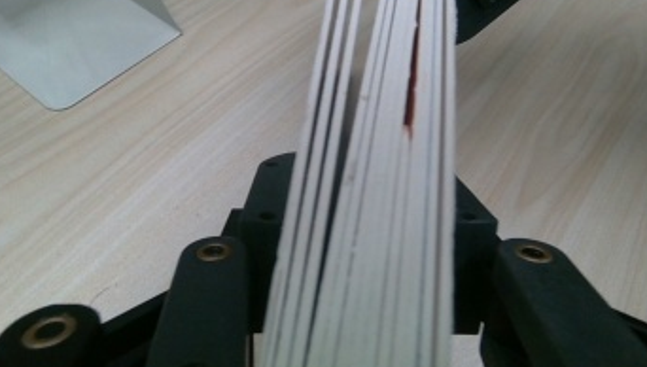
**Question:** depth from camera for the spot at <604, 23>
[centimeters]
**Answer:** 28.1cm

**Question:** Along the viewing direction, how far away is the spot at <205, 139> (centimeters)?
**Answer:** 20.4cm

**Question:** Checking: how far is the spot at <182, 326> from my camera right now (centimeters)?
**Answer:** 5.7cm

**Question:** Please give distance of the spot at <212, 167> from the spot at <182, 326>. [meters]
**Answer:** 0.146m

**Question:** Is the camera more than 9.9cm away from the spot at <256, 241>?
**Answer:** No

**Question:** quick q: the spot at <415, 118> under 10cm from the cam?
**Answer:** Yes

